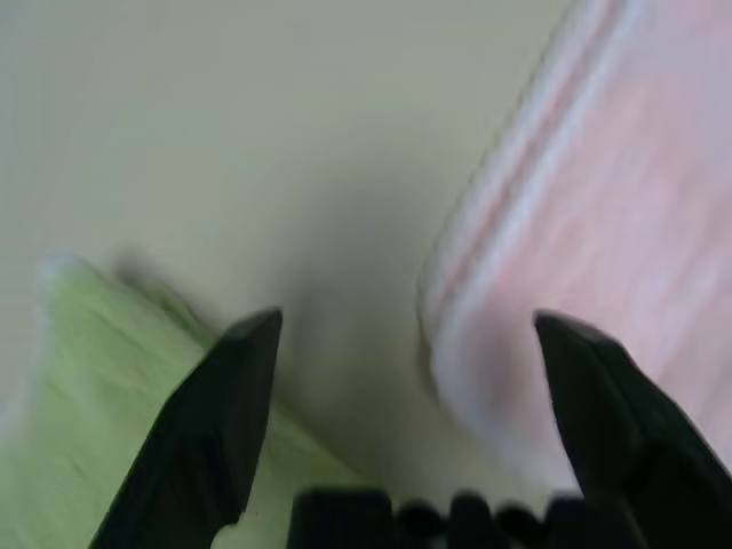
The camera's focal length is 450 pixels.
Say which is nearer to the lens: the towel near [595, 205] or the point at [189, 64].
the towel near [595, 205]
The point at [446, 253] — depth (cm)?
19.6 centimetres
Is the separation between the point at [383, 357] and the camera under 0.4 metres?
yes
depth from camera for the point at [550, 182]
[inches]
7.4 inches
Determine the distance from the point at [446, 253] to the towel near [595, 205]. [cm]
6.3 centimetres
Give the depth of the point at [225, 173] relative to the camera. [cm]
23.3 centimetres
